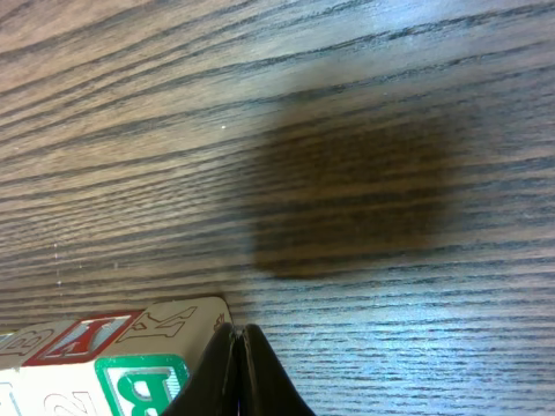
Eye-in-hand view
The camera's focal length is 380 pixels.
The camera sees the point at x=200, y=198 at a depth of 4.4 in.
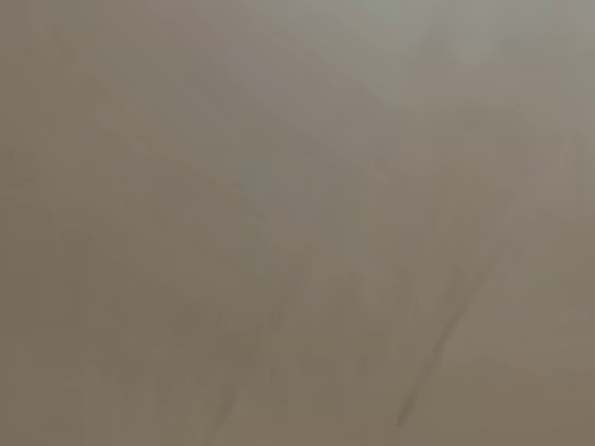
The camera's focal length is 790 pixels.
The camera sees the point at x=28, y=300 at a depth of 23.8 in.
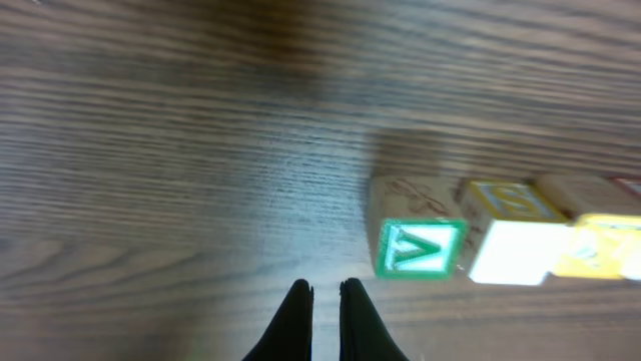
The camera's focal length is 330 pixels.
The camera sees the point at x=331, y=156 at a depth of 5.3 in.
